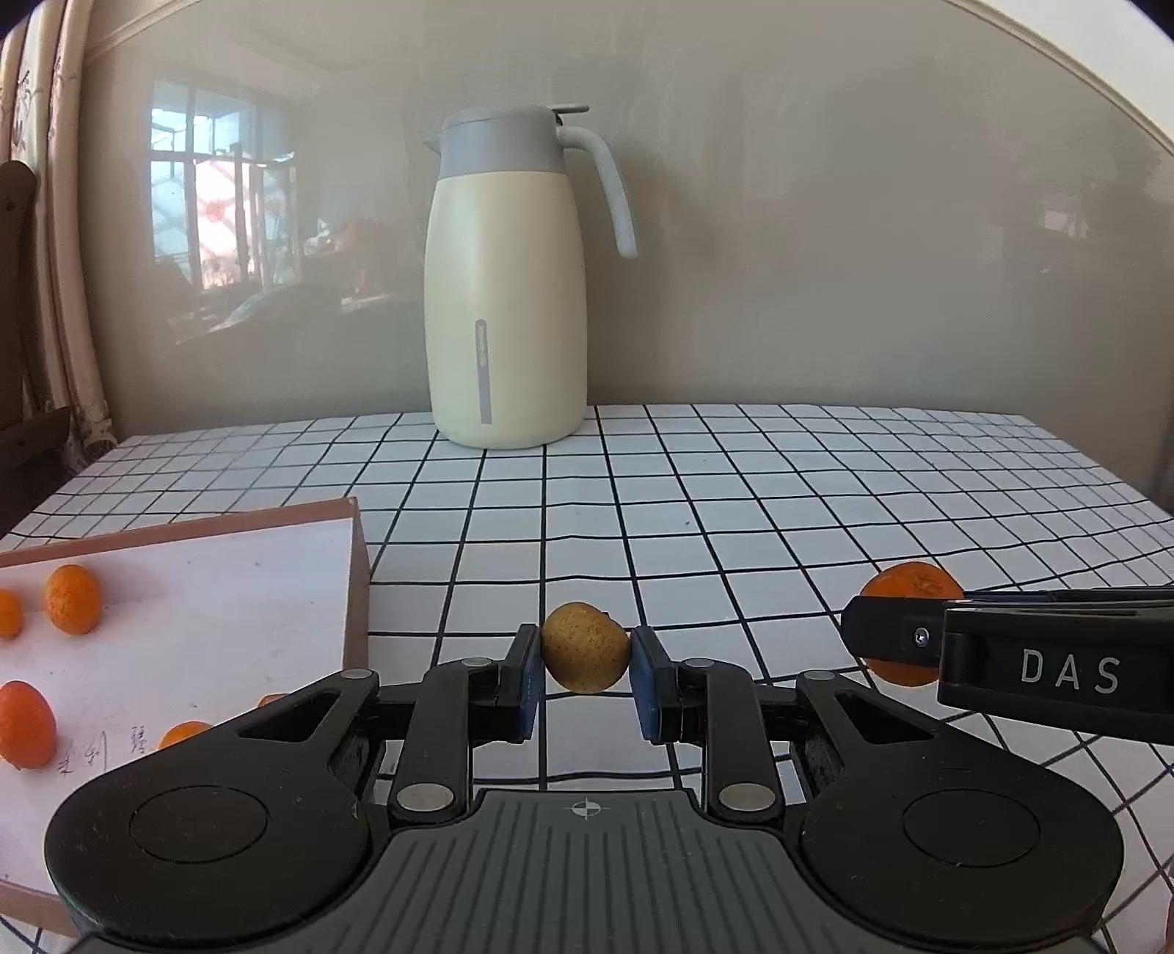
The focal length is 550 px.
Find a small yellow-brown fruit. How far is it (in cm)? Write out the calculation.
Position in the image: (585, 648)
Edges: (549, 613), (617, 682)
Size in pixels = sqrt((617 - 549)^2 + (682 - 613)^2) = 97 px
Physical size ≈ 2.6 cm
Distance = focal length * physical size / size in pixels = 550 * 2.6 / 97 = 14.7 cm
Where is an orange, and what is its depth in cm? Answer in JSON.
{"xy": [910, 584], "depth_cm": 15.0}
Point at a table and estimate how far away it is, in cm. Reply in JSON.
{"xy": [808, 500], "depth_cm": 35.5}
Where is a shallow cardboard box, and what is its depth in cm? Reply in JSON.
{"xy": [221, 588], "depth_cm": 24.2}
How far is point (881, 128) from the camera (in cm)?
41.7
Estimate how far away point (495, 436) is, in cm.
41.7
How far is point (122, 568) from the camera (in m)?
0.218
